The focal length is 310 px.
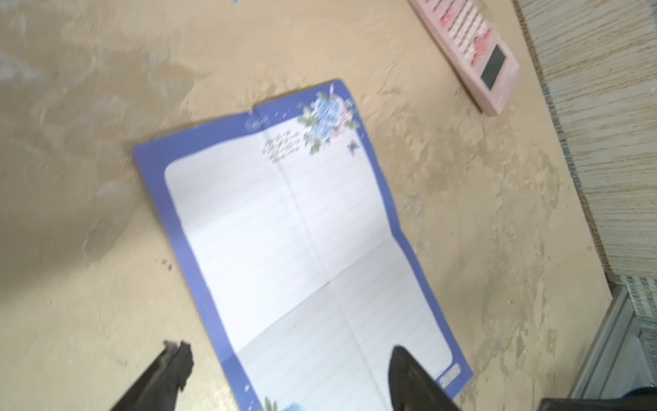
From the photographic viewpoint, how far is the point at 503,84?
0.355 meters

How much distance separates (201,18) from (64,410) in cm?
21.1

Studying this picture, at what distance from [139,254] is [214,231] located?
4.1 cm

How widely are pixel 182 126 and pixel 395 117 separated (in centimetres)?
18.1

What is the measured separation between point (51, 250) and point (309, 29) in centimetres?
21.1

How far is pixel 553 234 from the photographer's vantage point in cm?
42.4

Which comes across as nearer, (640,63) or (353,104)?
(353,104)

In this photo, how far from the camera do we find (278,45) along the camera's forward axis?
21.2 cm

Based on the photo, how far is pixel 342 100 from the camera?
0.243 meters

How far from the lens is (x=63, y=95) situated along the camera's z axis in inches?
5.41

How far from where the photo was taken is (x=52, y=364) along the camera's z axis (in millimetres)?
132

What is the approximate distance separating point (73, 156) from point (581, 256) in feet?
1.872

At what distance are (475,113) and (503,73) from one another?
5.4 centimetres

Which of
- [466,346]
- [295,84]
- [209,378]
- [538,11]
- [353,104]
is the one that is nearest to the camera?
[209,378]

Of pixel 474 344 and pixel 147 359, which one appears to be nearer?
pixel 147 359

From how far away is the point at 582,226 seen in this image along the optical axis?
0.475m

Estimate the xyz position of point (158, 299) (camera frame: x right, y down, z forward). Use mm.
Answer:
(-93, 48, 160)

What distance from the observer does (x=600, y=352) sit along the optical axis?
45.5 cm

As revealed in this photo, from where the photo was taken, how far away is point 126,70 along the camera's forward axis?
0.508 ft

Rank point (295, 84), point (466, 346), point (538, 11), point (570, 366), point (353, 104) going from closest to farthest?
point (295, 84) → point (353, 104) → point (466, 346) → point (570, 366) → point (538, 11)

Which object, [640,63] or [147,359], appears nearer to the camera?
[147,359]

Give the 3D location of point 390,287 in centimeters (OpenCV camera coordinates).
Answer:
(4.6, 6.0, 25.7)

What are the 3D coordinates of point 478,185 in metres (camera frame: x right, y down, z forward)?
(0.151, -0.021, 0.342)
